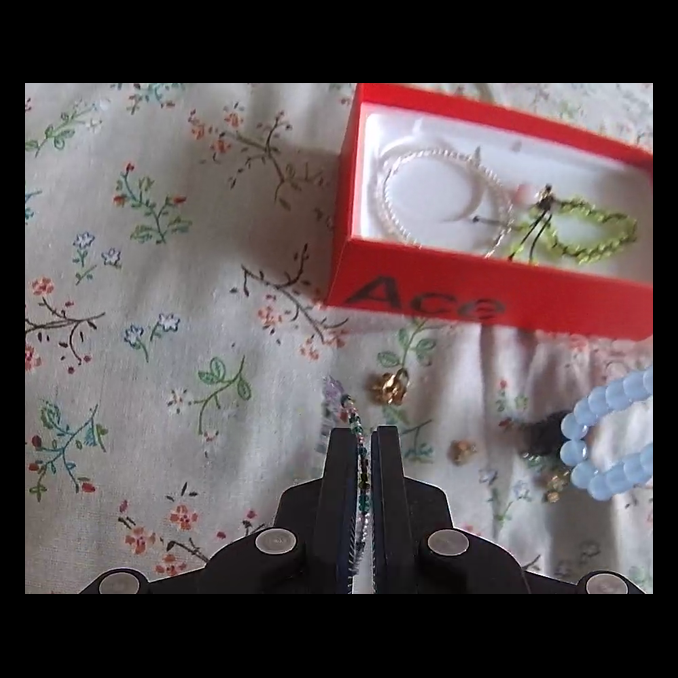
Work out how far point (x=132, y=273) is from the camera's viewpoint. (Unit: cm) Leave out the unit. 21
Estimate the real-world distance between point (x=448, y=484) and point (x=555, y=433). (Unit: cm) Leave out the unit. 6
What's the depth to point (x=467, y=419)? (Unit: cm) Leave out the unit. 22
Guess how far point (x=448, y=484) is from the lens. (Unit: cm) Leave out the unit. 21
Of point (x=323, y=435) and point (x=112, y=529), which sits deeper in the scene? point (x=323, y=435)
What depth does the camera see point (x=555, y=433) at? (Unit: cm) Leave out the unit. 22
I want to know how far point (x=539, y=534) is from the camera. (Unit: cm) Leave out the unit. 20
